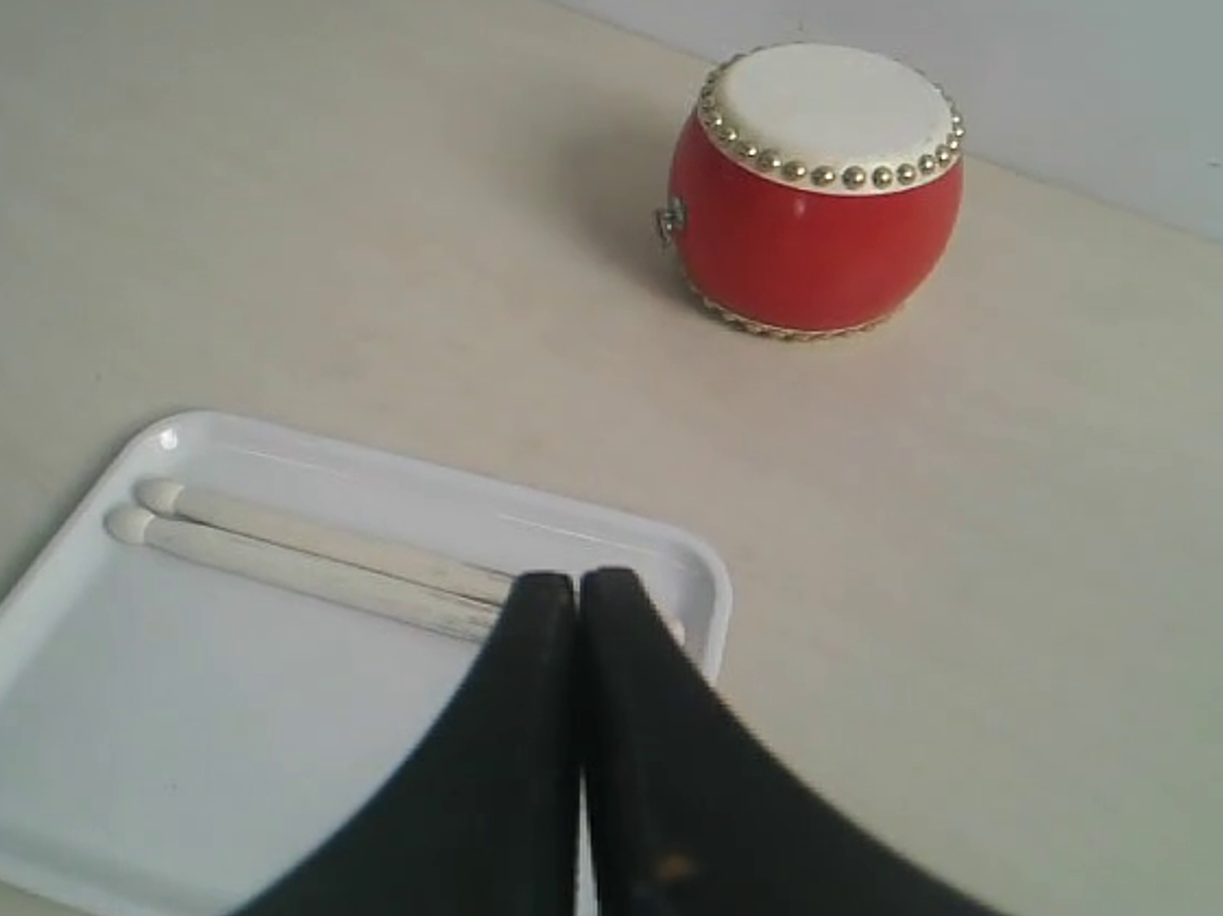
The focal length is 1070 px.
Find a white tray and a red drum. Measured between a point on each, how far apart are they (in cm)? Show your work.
White tray: pixel (158, 722), depth ≈ 38.6 cm
Red drum: pixel (816, 177), depth ≈ 47.2 cm
Gap across the image ≈ 33.0 cm
Depth gap = 47.2 - 38.6 = 8.6 cm
Distance = √(gap across the image² + depth gap²) = √(33.0² + 8.6²) = 34.1 cm
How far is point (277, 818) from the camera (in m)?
0.364
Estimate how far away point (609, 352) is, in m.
0.528
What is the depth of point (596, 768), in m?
0.098
